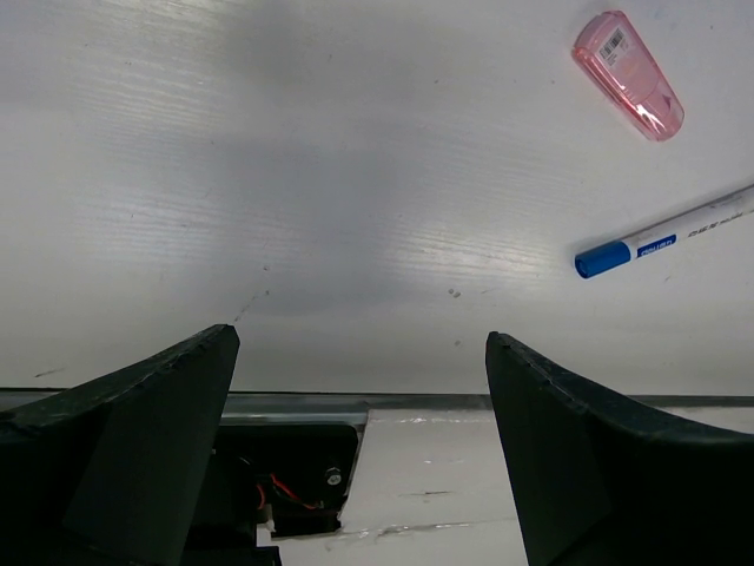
remaining TCP advance to the marker = 15.0 cm
the marker lateral offset relative to the gripper = right by 23.6 cm
